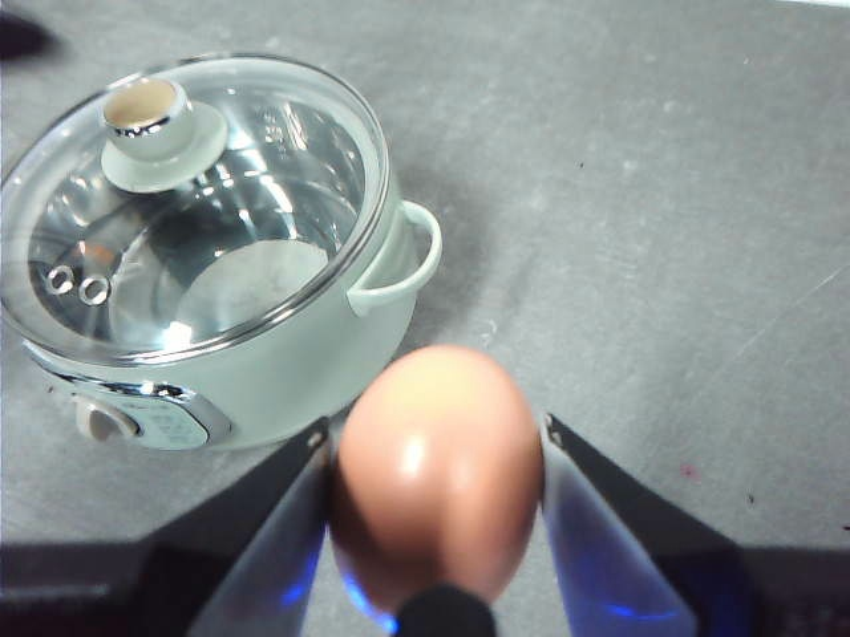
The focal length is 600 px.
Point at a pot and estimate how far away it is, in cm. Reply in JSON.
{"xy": [286, 365], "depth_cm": 32.5}
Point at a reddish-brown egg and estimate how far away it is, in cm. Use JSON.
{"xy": [438, 470], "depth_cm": 10.1}
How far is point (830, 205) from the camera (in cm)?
47.4
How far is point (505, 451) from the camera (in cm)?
10.7
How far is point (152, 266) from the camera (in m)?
0.446
